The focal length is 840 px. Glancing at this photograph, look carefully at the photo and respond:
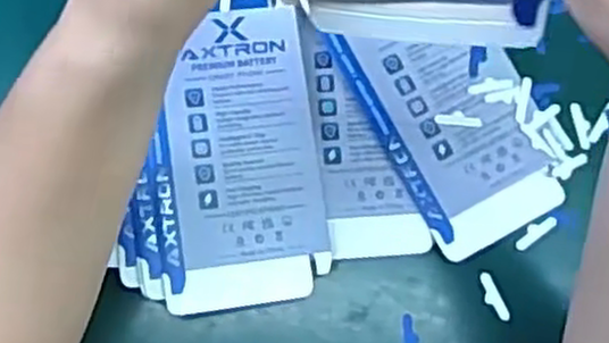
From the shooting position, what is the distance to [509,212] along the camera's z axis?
466mm

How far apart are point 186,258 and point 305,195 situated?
7.1cm

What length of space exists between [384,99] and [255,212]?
9.6 cm

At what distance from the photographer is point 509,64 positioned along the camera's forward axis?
48.1 cm

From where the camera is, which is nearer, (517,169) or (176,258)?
(176,258)

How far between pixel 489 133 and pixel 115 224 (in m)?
0.220

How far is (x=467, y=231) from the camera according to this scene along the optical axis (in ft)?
1.512

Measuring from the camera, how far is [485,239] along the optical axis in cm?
46.2

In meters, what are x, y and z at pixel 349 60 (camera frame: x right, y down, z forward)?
(0.024, -0.061, 0.465)

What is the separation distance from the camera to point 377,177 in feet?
1.513

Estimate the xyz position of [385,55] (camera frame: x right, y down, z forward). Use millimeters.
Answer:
(44, -64, 468)

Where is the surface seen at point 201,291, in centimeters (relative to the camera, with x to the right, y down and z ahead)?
(-5.3, 6.1, 42.6)

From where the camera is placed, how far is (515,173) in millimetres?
470

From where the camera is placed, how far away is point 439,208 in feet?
1.505

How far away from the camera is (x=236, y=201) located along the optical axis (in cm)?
43.6

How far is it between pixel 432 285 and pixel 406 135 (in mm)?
82

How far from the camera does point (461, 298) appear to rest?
462 mm

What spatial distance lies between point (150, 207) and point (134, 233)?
0.052 ft

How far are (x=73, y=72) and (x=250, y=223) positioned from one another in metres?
0.184
